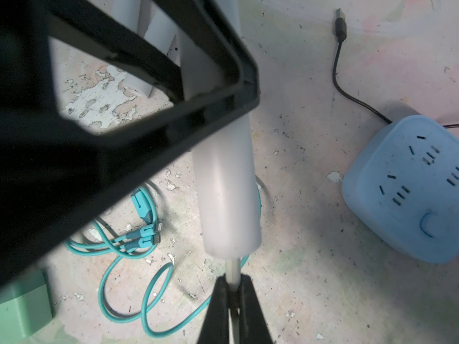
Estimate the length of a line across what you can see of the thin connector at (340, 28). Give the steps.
Physical span ≈ 3.8 cm
Edge pixels: (340, 8), (341, 42)
Span in the image = √((341 − 340)² + (42 − 8)²) = 34 px
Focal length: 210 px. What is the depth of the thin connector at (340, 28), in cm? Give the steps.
Depth = focal length × physical span ÷ span in the image = 210 × 3.8 ÷ 34 = 23.5 cm
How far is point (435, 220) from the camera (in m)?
0.167
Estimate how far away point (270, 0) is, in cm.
22.9
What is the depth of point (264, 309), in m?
0.190
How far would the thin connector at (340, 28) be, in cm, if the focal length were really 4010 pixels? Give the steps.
Depth = focal length × physical span ÷ span in the image = 4010 × 3.8 ÷ 34 = 448.2 cm
